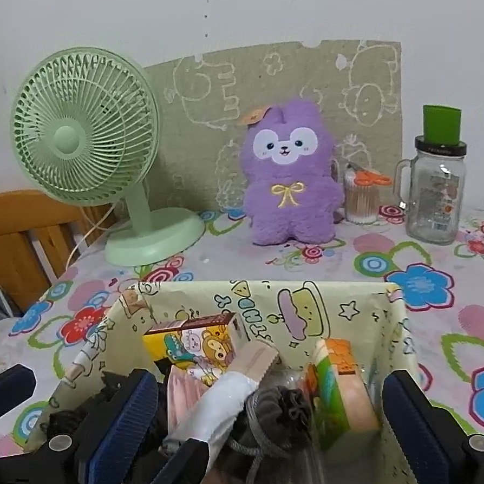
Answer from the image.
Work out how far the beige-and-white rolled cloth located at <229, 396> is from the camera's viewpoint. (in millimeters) 171
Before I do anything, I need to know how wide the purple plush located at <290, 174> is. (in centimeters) 12.1
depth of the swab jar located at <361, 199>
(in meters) 0.470
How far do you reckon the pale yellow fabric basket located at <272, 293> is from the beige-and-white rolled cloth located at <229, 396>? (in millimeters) 76
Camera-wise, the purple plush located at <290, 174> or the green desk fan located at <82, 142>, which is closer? green desk fan
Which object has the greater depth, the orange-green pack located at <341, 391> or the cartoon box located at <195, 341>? cartoon box
